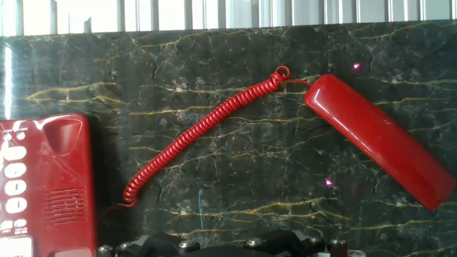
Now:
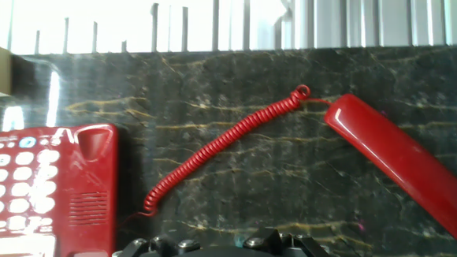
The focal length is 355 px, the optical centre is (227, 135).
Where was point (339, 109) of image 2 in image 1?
[319, 89]
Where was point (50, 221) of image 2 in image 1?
[24, 222]
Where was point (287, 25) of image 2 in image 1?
[264, 0]
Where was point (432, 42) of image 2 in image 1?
[407, 17]
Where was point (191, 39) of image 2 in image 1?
[163, 16]
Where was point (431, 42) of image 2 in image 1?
[406, 18]
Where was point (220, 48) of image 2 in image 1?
[194, 26]
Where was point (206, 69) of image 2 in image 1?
[179, 50]
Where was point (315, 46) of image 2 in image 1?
[293, 23]
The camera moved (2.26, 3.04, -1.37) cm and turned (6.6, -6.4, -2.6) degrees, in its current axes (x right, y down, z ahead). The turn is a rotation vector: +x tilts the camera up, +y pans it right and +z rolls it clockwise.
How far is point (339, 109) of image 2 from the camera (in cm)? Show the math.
Match in image 1: (319, 89)
Lens distortion: small
With the camera's turn undone = (319, 89) rotated by (-6.6, 6.4, 2.6) degrees = (363, 135)
Disparity in y = 135 - 109 = 26 px
Pixels from centre = 135 - 135 = 0 px
Depth = (focal length * move down - pixels from centre * move ahead) / disparity = (355 * 3.04 - 0 * (-1.37)) / 26 = (1079.2 - 0) / 26 = 1079.2 / 26 = 41.5 cm
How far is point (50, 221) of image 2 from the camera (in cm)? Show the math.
Match in image 1: (24, 222)
Lens distortion: small
With the camera's turn undone = (24, 222) rotated by (-6.6, 6.4, 2.6) degrees = (64, 252)
Disparity in y = 252 - 221 = 31 px
Pixels from centre = 252 - 135 = 117 px
Depth = (focal length * move down - pixels from centre * move ahead) / disparity = (355 * 3.04 - 117 * (-1.37)) / 31 = (1079.2 - (-160.29)) / 31 = 1239.49 / 31 = 40.0 cm
